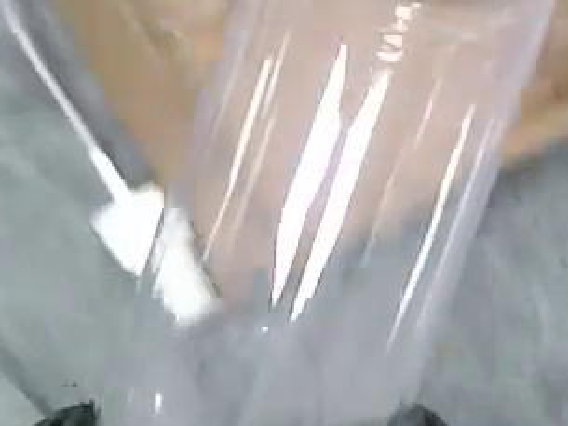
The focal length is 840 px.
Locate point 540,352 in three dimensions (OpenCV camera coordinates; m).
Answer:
(0.083, 0.046, 0.279)

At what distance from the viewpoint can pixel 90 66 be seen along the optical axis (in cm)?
26.4

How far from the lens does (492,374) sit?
272 mm

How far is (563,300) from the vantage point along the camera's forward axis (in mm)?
286

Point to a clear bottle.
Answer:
(336, 168)

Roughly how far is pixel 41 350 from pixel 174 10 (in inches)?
4.71

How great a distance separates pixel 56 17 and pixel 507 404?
0.19 metres

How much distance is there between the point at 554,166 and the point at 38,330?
0.598 ft

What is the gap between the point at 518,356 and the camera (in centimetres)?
27.6

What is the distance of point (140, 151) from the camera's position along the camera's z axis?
26.1 centimetres

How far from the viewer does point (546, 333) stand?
0.921 feet

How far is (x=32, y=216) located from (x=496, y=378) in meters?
0.15

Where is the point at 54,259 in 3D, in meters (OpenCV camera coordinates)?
(-0.067, 0.014, 0.244)

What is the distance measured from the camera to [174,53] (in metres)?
0.28

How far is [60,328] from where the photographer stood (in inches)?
9.39
